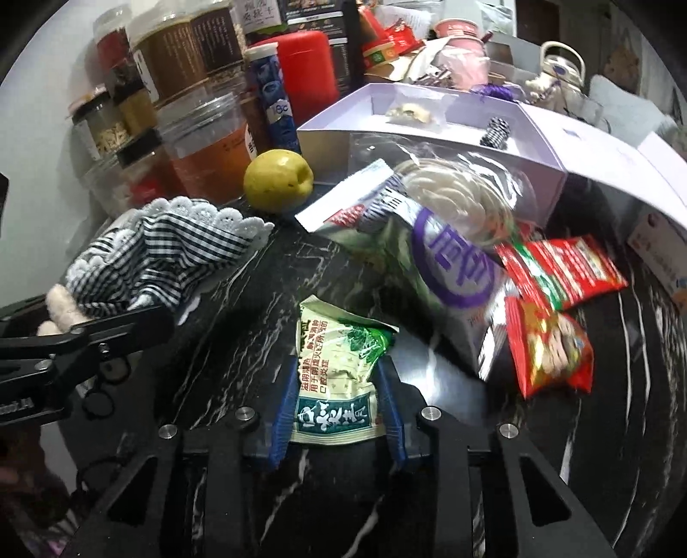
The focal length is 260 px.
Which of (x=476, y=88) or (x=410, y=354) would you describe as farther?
(x=476, y=88)

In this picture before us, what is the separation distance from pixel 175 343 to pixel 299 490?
12.6cm

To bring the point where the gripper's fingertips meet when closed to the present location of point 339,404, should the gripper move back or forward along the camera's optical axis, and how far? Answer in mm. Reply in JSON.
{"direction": "back", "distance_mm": 22}

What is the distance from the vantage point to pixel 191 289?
0.12 meters

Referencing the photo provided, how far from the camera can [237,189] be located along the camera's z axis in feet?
0.71

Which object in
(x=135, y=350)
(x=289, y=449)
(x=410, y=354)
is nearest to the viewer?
(x=135, y=350)

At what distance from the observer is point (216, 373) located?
5.56 inches

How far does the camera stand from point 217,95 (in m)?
0.18

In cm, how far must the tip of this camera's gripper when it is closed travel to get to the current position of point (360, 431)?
3.5

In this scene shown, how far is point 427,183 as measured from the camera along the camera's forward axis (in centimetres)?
14.6

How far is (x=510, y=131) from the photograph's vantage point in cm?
26.3

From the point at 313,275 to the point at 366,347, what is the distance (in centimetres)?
7.1

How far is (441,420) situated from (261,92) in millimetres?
300

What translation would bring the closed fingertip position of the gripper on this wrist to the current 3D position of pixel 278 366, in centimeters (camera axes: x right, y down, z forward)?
(-3.4, 0.4, 1.0)

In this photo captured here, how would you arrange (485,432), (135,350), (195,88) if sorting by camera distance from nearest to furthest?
(485,432) → (135,350) → (195,88)

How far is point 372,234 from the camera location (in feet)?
0.40

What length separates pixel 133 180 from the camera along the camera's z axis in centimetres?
19.0

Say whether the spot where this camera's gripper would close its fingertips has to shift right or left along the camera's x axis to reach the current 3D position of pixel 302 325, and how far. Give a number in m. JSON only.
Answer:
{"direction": "left", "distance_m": 0.019}

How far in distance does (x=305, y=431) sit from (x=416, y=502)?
0.06 metres

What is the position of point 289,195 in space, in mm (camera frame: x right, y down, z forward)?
(-36, -73, 187)

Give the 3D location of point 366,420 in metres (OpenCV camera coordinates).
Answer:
(0.012, 0.056, 0.105)

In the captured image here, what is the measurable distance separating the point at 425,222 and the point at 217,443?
0.12m

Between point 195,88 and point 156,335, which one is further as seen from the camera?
point 195,88

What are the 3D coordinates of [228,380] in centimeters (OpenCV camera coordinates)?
(-6.4, 5.0, 13.8)

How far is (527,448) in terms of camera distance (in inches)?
2.10
